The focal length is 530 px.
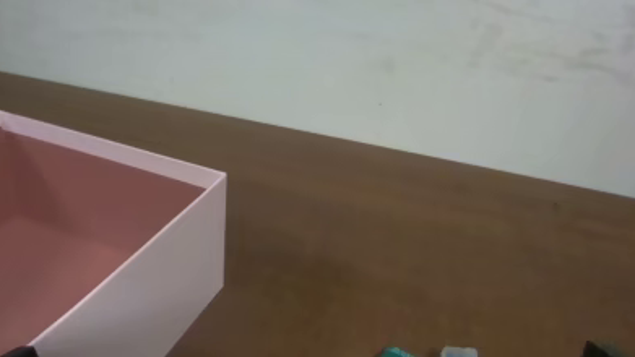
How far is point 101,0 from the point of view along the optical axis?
64.7 centimetres

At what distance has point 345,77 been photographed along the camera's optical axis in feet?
2.012

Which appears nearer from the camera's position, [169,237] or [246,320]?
[169,237]

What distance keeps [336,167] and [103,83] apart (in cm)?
35.5

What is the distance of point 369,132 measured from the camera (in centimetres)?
63.7

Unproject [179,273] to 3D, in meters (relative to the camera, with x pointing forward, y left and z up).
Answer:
(0.300, 0.080, -0.055)

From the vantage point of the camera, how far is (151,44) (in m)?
0.657

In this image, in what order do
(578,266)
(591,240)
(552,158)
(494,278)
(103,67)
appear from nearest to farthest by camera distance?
(494,278) → (578,266) → (591,240) → (552,158) → (103,67)

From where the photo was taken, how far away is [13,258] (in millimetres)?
379

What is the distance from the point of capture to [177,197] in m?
0.352

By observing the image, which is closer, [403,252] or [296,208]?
[403,252]

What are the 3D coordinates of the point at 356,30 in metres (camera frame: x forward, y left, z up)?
(0.587, -0.043, 0.164)

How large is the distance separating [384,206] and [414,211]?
0.097ft

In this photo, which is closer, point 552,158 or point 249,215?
point 249,215

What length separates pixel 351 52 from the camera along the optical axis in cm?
59.9

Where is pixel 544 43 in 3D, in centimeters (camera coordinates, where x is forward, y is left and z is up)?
(54.6, -23.2, 13.9)

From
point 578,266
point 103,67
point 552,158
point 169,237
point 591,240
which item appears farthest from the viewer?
point 103,67

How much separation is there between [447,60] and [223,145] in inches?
10.36

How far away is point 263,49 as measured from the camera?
2.046 ft

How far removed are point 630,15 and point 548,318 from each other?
31.9 cm

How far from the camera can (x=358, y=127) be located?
63.7cm

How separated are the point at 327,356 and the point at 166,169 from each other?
0.160 m

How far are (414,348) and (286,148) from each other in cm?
31.3
